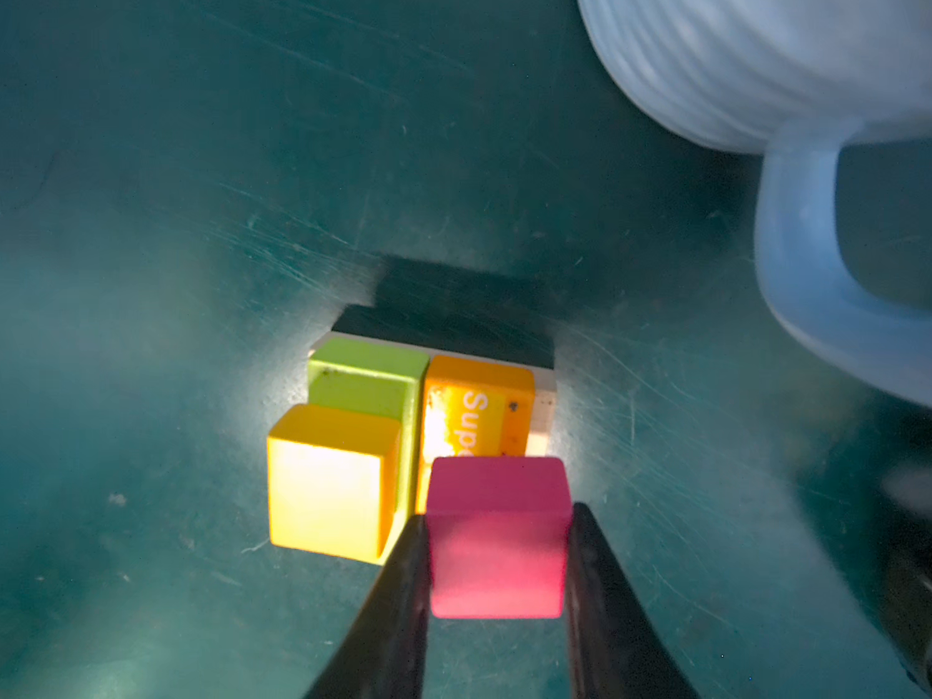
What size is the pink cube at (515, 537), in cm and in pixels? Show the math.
Physical span ≈ 2.8 cm
Edge pixels: (429, 537), (567, 537)
Span in pixels = 567 − 429 = 138 px
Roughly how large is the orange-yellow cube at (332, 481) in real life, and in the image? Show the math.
Physical span ≈ 3.1 cm
Edge pixels: (268, 470), (395, 493)
Span in pixels = √((395 − 268)² + (493 − 470)²) = 129 px
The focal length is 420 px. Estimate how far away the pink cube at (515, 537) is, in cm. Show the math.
Distance from the camera = focal length × physical span ÷ span in pixels = 420 × 2.8 ÷ 138 = 8.5 cm
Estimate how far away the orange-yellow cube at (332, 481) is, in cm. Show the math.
Distance from the camera = focal length × physical span ÷ span in pixels = 420 × 3.1 ÷ 129 = 10.1 cm
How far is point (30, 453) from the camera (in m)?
0.17
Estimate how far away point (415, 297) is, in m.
0.13
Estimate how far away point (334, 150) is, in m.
0.12
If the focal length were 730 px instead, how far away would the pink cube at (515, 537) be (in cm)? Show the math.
Distance from the camera = focal length × physical span ÷ span in pixels = 730 × 2.8 ÷ 138 = 14.8 cm
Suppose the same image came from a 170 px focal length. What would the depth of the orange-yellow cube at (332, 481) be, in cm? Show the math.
Distance from the camera = focal length × physical span ÷ span in pixels = 170 × 3.1 ÷ 129 = 4.1 cm
